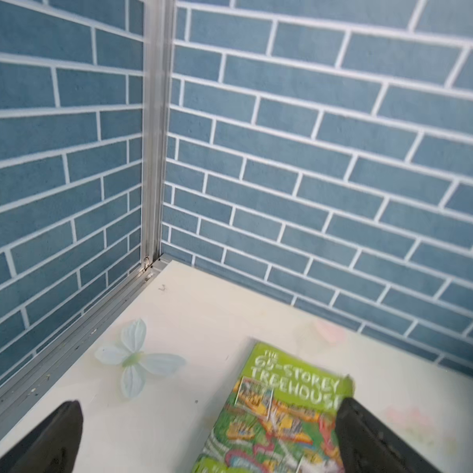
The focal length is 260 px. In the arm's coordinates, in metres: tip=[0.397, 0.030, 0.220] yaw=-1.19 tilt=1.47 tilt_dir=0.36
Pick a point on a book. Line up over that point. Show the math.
Book: pixel (272, 432)
Spot straight below the gripper: below the picture
Gap right in the picture: about 0.100 m
Gap up in the picture: about 0.083 m
Picture right, in the arm's axes = (cos(yaw), sin(yaw)) = (cos(-1.19), sin(-1.19)) = (0.372, -0.928)
Picture up, in the arm's axes = (-sin(yaw), cos(yaw)) = (0.928, 0.372)
Move = gap right * picture right + gap up * picture up = 0.100 * (0.372, -0.928) + 0.083 * (0.928, 0.372) = (0.114, -0.062) m
New position = tip + move = (0.397, 0.030) + (0.114, -0.062) = (0.511, -0.032) m
Length of the move = sqrt(0.114^2 + (-0.062)^2) = 0.130 m
Lined up before the move (within 0.02 m)? 0.130 >= 0.02, so no
